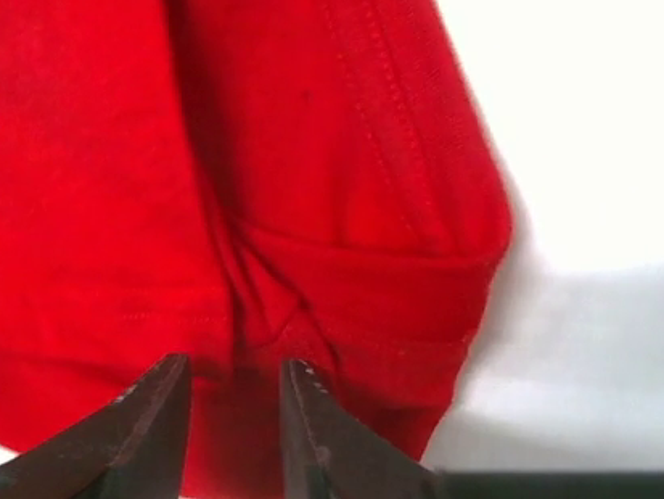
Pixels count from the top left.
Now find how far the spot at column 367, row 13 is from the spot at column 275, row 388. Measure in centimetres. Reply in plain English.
The distance separating the spot at column 275, row 388 and the spot at column 367, row 13 is roughly 8.3 cm.
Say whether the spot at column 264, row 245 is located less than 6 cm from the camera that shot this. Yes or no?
no
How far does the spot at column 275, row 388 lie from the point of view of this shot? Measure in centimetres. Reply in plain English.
Relative to the camera, the spot at column 275, row 388 sits at a depth of 14.6 cm.
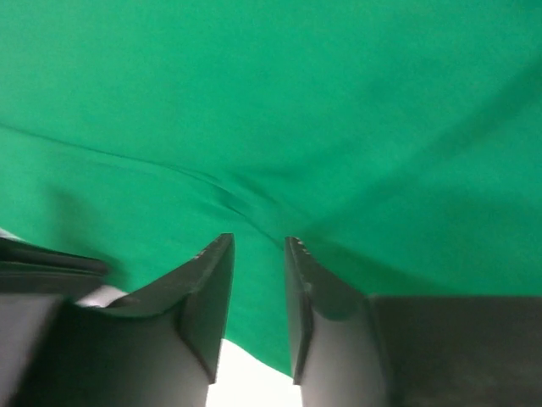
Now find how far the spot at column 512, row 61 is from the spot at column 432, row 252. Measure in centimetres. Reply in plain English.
The distance separating the spot at column 432, row 252 and the spot at column 512, row 61 is roughly 8.5 cm.
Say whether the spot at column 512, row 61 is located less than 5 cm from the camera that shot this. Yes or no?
no
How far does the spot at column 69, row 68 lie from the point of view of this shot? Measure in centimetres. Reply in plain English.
Relative to the camera, the spot at column 69, row 68 sits at a depth of 27.4 cm.
